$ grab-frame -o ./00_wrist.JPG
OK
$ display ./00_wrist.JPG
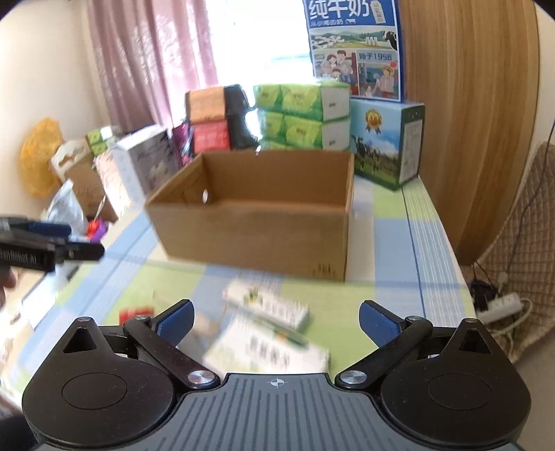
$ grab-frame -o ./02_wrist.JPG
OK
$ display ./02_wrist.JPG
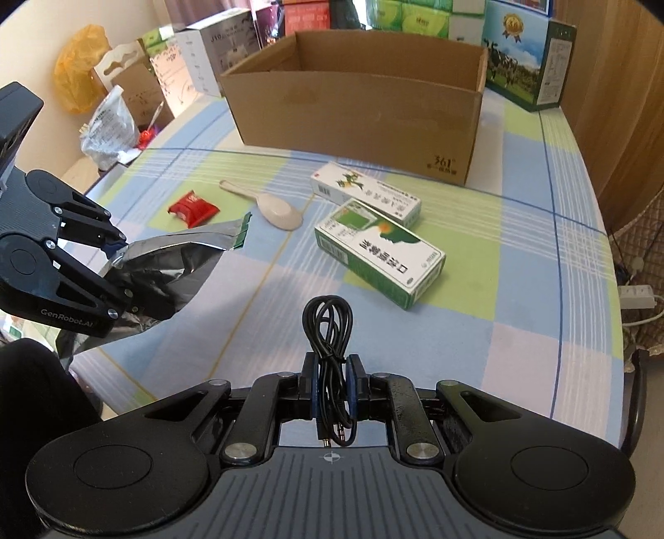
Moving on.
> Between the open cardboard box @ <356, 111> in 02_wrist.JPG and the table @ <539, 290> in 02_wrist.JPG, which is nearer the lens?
table
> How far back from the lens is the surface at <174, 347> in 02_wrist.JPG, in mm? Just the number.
275
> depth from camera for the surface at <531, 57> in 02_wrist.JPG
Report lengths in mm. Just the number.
342
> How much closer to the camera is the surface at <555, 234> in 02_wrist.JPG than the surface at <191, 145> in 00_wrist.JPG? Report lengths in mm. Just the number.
356
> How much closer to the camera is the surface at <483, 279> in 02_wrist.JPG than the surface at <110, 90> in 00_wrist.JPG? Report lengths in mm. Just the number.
1146
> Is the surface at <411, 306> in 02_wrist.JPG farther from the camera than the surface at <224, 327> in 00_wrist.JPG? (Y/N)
N
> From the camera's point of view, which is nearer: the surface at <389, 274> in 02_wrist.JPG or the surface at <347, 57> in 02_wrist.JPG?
surface at <389, 274> in 02_wrist.JPG
